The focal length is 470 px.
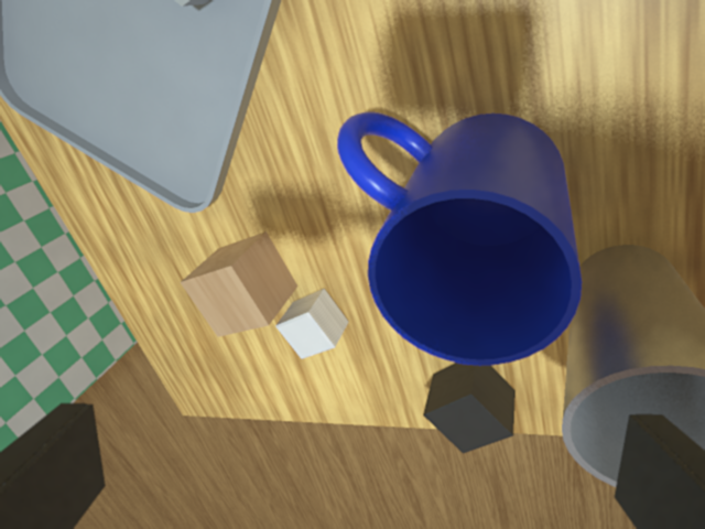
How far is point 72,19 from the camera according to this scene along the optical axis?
269 mm

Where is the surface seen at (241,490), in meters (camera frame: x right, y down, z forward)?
(-0.466, 0.954, 1.961)

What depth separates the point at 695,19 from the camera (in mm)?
185

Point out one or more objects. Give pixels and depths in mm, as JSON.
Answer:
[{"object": "cube", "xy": [241, 285], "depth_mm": 278}, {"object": "block", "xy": [313, 324], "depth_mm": 296}, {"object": "cup", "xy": [627, 341], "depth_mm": 171}, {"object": "mug", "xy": [470, 249], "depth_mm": 256}]

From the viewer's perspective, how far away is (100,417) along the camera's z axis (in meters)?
2.019

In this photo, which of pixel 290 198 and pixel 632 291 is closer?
pixel 632 291

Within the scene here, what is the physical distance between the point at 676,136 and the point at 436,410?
0.192 m

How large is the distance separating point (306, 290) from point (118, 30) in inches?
7.50

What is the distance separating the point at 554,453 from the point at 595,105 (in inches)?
51.59

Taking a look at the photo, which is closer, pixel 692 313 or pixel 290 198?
pixel 692 313

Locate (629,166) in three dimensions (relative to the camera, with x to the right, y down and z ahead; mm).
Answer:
(131, -46, 219)

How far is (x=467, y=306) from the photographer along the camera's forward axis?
213 millimetres

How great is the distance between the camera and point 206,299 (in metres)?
0.293

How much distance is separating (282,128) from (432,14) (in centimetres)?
10.0

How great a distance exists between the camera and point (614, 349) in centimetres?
17.1

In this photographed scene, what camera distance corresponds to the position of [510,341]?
184 mm

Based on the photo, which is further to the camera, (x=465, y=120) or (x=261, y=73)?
(x=261, y=73)

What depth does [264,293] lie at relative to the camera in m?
0.292
